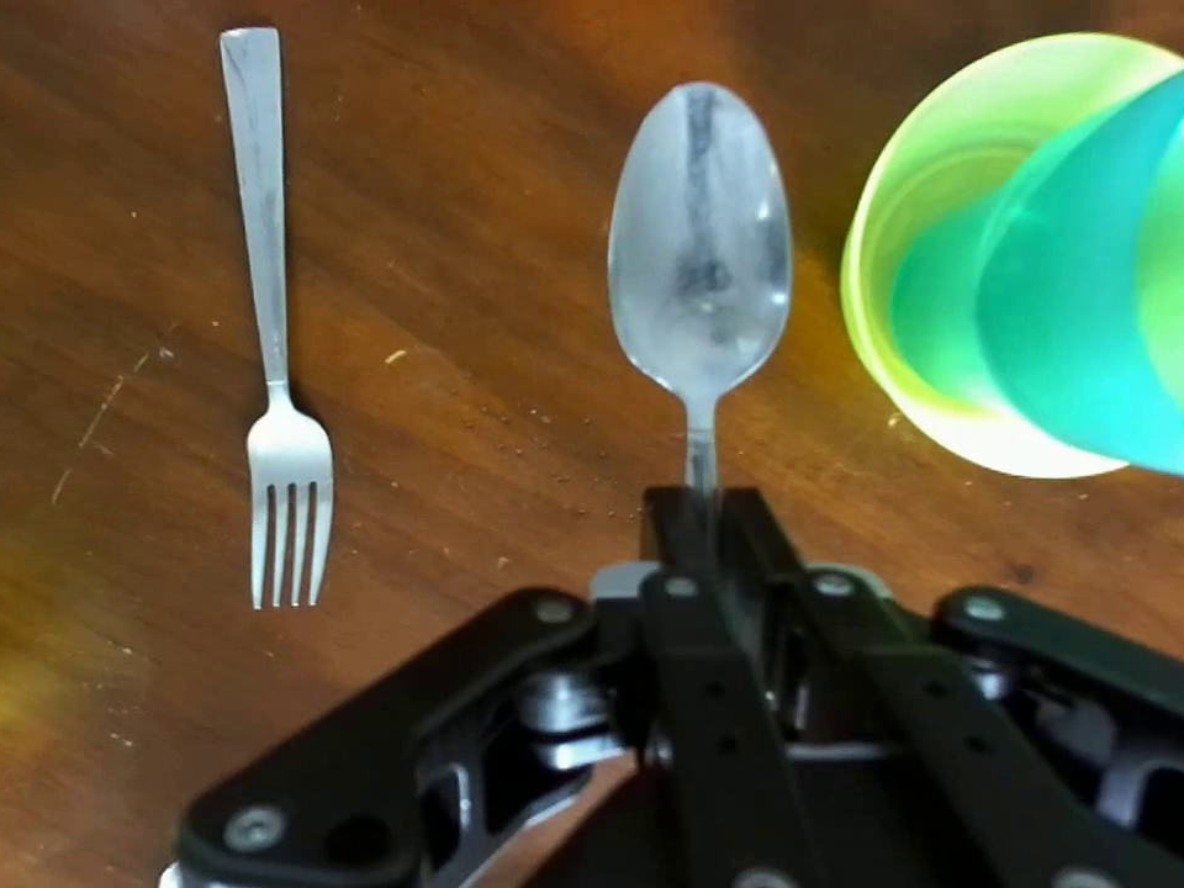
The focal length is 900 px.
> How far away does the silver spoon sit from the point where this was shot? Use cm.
about 16.7cm
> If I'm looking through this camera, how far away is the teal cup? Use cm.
about 17.3cm
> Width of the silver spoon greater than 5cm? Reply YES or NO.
NO
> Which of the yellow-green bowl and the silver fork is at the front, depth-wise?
the yellow-green bowl
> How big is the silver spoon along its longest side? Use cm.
about 7.6cm
